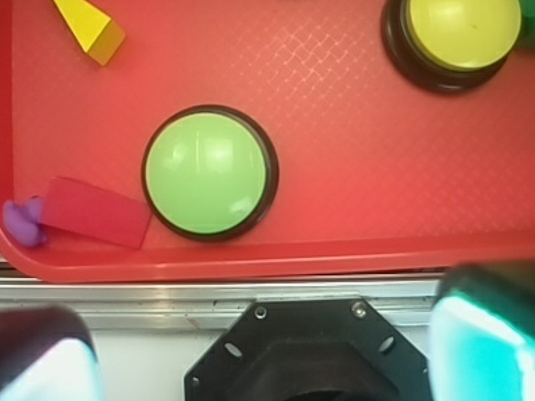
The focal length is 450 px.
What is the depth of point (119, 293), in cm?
28.2
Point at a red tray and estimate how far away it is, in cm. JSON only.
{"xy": [318, 223], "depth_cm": 28.8}
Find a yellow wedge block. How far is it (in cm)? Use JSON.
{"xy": [81, 15], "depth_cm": 26.3}
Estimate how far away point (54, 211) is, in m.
0.27
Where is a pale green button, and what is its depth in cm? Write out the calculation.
Position in the image: (208, 172)
Opposite edges: (143, 172), (277, 172)
Apparent size = 277 - 143 = 134 px
True size ≈ 7.9 cm
Depth = focal length · true size / apparent size = 450 · 7.9 / 134 = 26.5 cm
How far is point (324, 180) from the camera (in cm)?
28.9
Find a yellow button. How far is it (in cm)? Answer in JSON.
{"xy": [462, 15], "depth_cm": 26.0}
